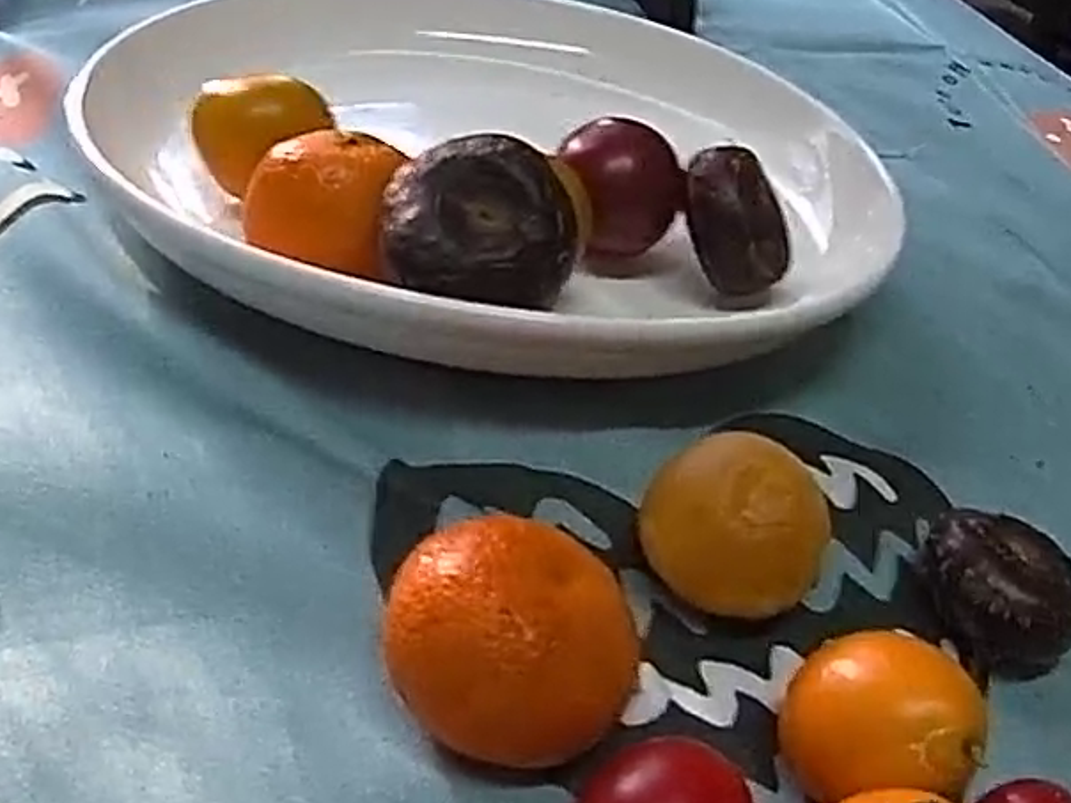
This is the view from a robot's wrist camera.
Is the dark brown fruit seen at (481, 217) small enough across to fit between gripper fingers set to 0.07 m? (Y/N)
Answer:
Y
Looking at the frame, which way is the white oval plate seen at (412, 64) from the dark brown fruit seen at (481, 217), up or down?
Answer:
Up
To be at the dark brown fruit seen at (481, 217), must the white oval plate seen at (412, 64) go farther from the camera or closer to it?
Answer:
Closer
